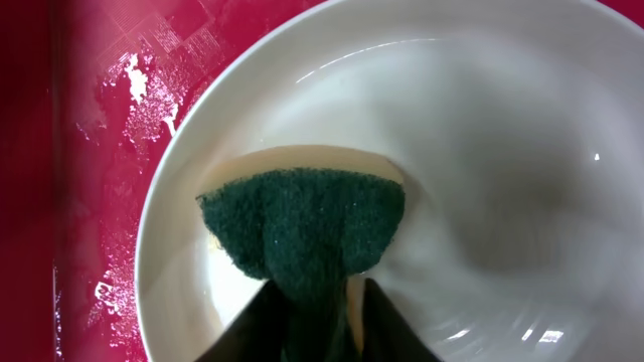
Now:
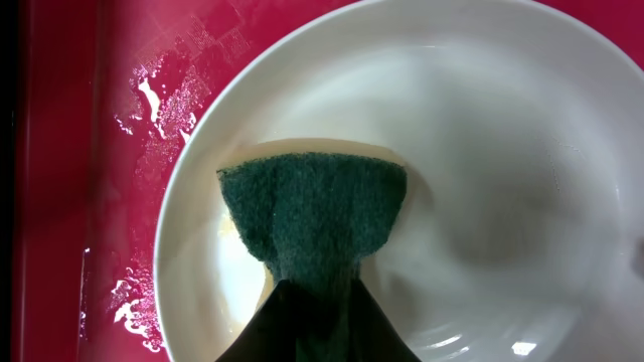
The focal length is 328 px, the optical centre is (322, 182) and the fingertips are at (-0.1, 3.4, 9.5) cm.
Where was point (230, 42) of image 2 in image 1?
[200, 43]
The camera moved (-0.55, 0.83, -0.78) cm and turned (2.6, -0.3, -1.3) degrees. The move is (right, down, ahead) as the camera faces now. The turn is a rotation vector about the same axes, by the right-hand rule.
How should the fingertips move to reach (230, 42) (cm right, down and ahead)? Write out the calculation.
Match in image 1: (200, 43)
Lens distortion: small
Without the rotation = (200, 43) rotated by (-2.6, 0.3, 1.3) degrees = (207, 58)
Shift in x = 207 - 230 = -23 px
Pixels from centre = 207 - 322 = -115 px
Depth = (focal length · move right - pixels from centre · move ahead) / shift = (328 · (-0.55) - (-115) · (-0.78)) / (-23) = (-180.4 - 89.7) / (-23) = -270.1 / (-23) = 11.7 cm
Right of the camera = (x - centre x) · depth / focal length = (230 - 322) · 11.7 / 328 = -3.3 cm
Down from the camera = (y - centre y) · depth / focal length = (42 - 182) · 11.7 / 328 = -5.0 cm
Offset = (right, down, depth) - fingertips = (-3.3, -5.0, 11.7) - (-0.1, 3.4, 9.5) = (-3.2, -8.4, 2.2) cm
Between the fingers? no
